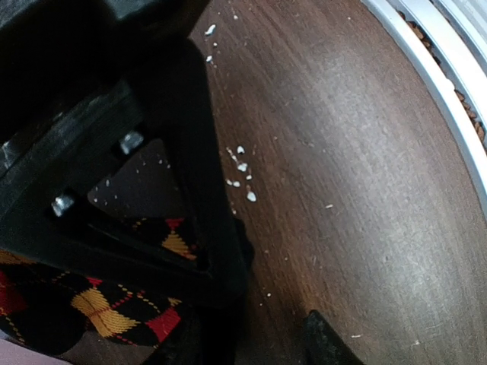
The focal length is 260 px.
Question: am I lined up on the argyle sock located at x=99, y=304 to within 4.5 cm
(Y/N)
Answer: N

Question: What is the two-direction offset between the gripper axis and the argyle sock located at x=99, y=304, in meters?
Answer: left 0.090 m, down 0.026 m

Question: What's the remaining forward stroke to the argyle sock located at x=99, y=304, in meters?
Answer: 0.021 m

